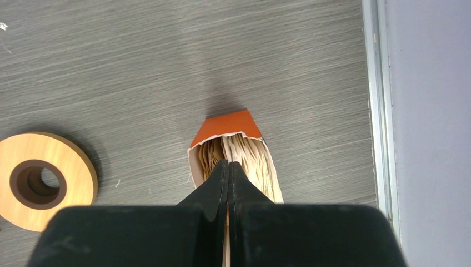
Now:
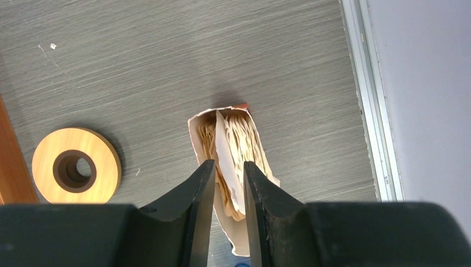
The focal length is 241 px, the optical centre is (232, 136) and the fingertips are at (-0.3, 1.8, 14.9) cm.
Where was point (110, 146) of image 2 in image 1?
[82, 154]
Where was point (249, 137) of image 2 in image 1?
[260, 168]
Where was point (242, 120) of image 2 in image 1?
[252, 146]
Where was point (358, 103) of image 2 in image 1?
[368, 114]
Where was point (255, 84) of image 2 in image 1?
[258, 88]
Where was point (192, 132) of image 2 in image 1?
[191, 160]
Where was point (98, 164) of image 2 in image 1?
[69, 176]
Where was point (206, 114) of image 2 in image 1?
[210, 140]
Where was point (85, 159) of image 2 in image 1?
[51, 170]
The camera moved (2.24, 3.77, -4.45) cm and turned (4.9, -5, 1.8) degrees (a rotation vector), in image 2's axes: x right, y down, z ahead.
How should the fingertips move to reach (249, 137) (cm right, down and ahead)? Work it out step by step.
Match in image 1: (260, 168)
Lens distortion: small
Without the rotation = (260, 168) rotated by (-4.9, 5, -1.8) degrees = (284, 189)
Parallax in y = 189 - 137 = 52 px
Pixels from centre = 189 - 136 = 53 px
Depth = (focal length * move down - pixels from centre * move ahead) / parallax = (241 * 3.77 - 53 * (-4.45)) / 52 = (908.57 - (-235.85)) / 52 = 1144.42 / 52 = 22.0 cm
Right of the camera = (x - centre x) * depth / focal length = (249 - 232) * 22.0 / 241 = 1.6 cm
Down from the camera = (y - centre y) * depth / focal length = (137 - 136) * 22.0 / 241 = 0.1 cm
From the fingertips = (right, down, depth) - fingertips = (1.6, 0.1, 22.0) - (-0.3, 1.8, 14.9) = (1.9, -1.7, 7.1) cm
Between the fingers? no
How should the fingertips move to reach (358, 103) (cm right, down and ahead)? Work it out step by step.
Match in image 1: (368, 114)
Lens distortion: small
Without the rotation = (368, 114) rotated by (-4.9, 5, -1.8) degrees = (396, 129)
Parallax in x = 396 - 358 = 38 px
Pixels from centre = 396 - 232 = 164 px
Depth = (focal length * move right - pixels from centre * move ahead) / parallax = (241 * 2.24 - 164 * (-4.45)) / 38 = (539.84 - (-729.8)) / 38 = 1269.64 / 38 = 33.4 cm
Right of the camera = (x - centre x) * depth / focal length = (358 - 232) * 33.4 / 241 = 17.5 cm
Down from the camera = (y - centre y) * depth / focal length = (103 - 136) * 33.4 / 241 = -4.6 cm
From the fingertips = (right, down, depth) - fingertips = (17.5, -4.6, 33.4) - (-0.3, 1.8, 14.9) = (17.8, -6.4, 18.5) cm
Between the fingers? no
